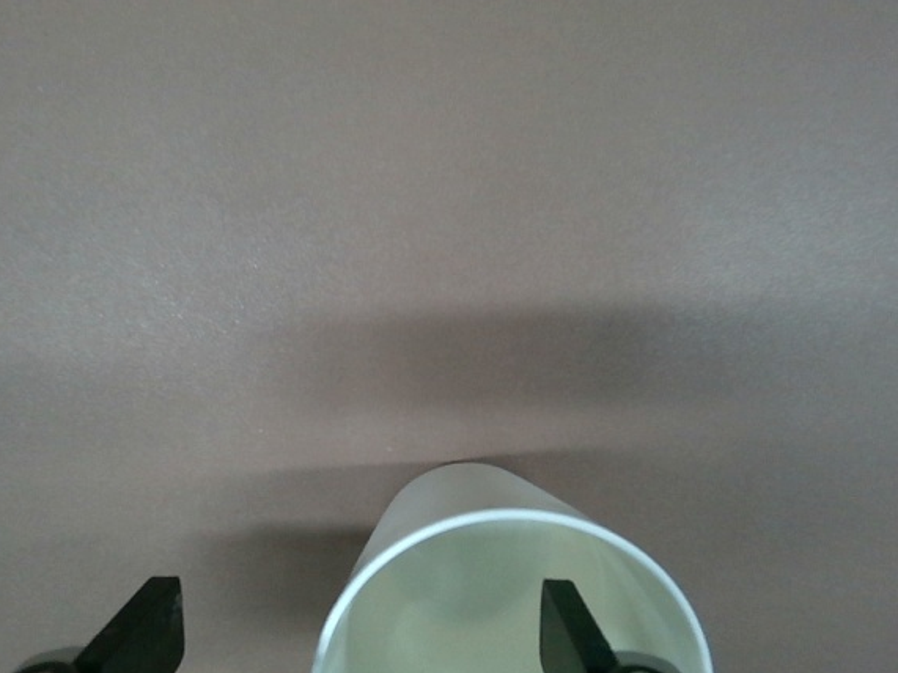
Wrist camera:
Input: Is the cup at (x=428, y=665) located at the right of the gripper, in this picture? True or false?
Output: True.
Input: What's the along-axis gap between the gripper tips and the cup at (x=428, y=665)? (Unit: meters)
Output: Around 0.013 meters forward.
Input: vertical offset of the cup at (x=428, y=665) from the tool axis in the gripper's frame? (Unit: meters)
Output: It's 0.023 meters down.
